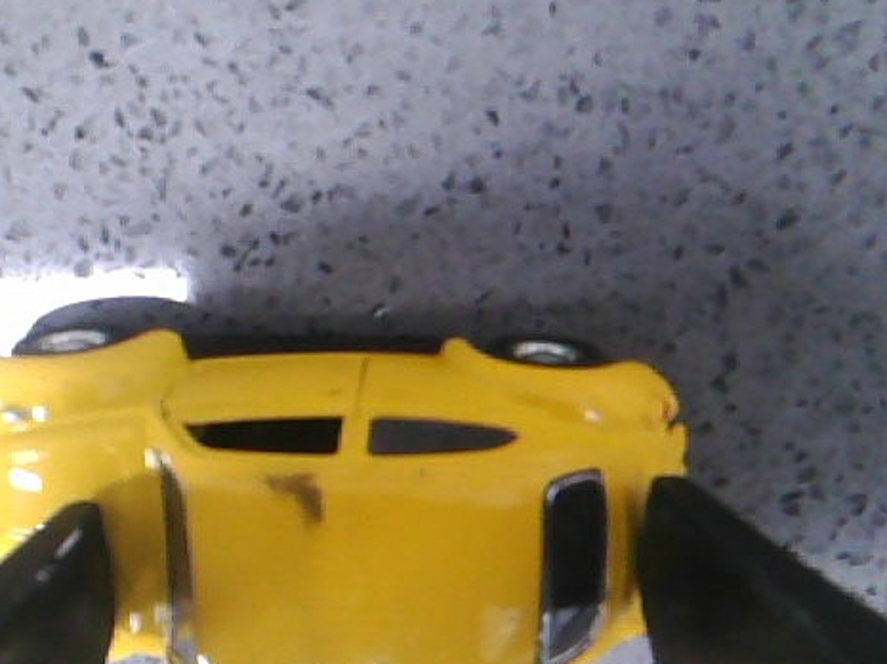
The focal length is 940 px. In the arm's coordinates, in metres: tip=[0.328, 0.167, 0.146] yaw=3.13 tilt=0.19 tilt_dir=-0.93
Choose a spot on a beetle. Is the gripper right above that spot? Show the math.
Beetle: at (357, 537)
Going straight down, the gripper lands at: (392, 562)
Offset right in the image ≈ -0.003 m
Offset up in the image ≈ 0.006 m
Image right, in the arm's axes = (cos(yaw), sin(yaw)) = (cos(3.13), sin(3.13)) = (-1.000, 0.012)
Image up, in the arm's axes = (-sin(yaw), cos(yaw)) = (-0.012, -1.000)
Move = offset right × image right + offset up × image up = -0.003 × (-1.000, 0.012) + 0.006 × (-0.012, -1.000) = (0.003, -0.006) m
Target = tip + move = (0.328, 0.167) + (0.003, -0.006) = (0.331, 0.161) m
Distance to move = √(0.003² + (-0.006)²) = 0.007 m
Lined up (within 0.02 m)? 0.007 < 0.02, so yes
